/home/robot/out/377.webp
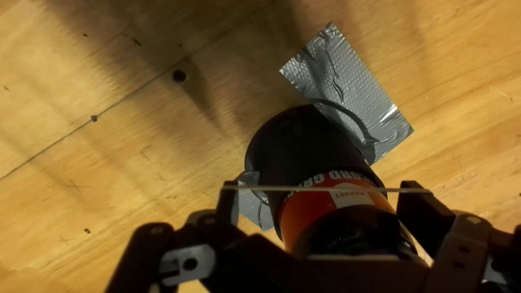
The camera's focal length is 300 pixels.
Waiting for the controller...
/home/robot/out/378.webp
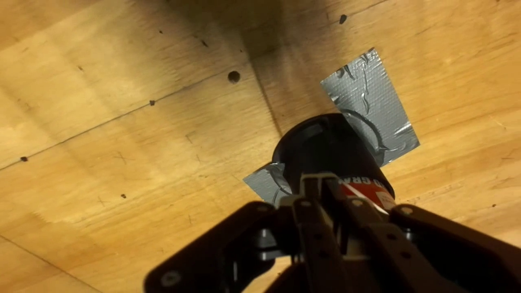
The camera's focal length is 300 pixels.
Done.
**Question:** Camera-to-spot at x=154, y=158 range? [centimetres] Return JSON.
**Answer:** {"answer_cm": 27.7}

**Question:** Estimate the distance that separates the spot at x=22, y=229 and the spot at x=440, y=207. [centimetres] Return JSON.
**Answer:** {"answer_cm": 48.0}

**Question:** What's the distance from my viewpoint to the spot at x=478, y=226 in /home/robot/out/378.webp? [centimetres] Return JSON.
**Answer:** {"answer_cm": 41.4}

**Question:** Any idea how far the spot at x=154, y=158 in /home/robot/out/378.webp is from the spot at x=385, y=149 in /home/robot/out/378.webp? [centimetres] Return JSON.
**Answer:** {"answer_cm": 22.5}

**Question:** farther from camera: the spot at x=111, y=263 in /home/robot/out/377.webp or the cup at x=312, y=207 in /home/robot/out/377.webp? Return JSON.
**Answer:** {"answer": "spot at x=111, y=263 in /home/robot/out/377.webp"}

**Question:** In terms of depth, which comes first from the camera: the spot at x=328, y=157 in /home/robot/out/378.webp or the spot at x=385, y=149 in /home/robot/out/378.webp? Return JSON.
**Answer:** {"answer": "spot at x=328, y=157 in /home/robot/out/378.webp"}

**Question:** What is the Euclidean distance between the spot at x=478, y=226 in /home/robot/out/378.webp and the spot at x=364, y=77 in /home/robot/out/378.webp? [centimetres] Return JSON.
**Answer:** {"answer_cm": 32.0}

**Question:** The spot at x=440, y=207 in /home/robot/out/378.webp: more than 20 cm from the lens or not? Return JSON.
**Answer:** {"answer": true}

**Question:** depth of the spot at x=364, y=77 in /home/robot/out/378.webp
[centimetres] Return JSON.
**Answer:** {"answer_cm": 24.8}

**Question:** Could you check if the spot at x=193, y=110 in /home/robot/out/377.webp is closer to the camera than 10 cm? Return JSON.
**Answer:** {"answer": false}

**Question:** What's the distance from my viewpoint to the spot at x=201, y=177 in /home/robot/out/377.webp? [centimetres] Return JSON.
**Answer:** {"answer_cm": 25.6}

